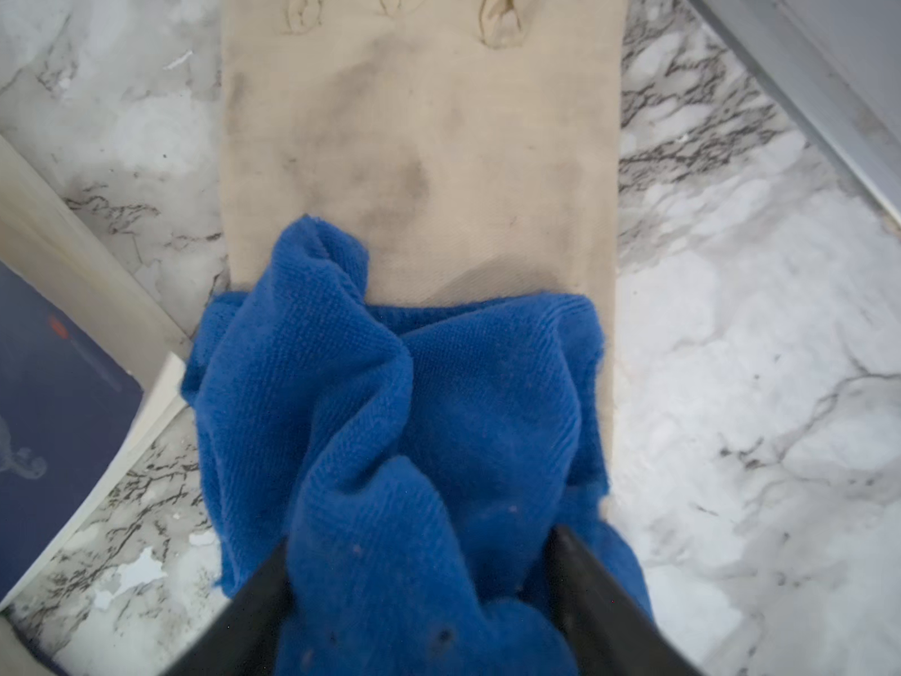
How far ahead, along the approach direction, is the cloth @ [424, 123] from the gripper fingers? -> ~7.7 centimetres
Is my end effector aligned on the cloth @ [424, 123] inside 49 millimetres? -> No
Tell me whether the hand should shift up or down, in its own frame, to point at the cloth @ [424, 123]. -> Up
